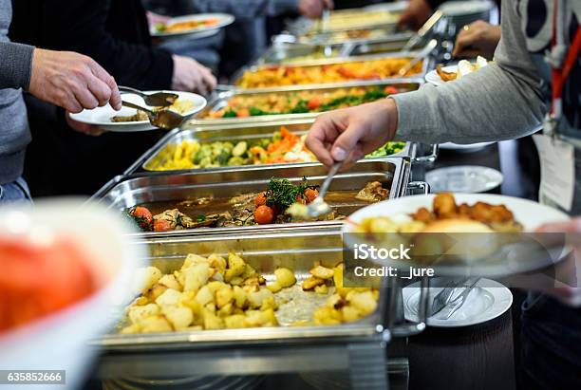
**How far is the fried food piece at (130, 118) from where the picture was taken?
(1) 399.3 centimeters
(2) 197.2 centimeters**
(2) 197.2 centimeters

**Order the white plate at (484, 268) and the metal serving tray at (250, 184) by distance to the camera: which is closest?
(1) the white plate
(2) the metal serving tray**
(1) the white plate

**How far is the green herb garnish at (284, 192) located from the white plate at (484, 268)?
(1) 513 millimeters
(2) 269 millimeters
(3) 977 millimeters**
(1) 513 millimeters

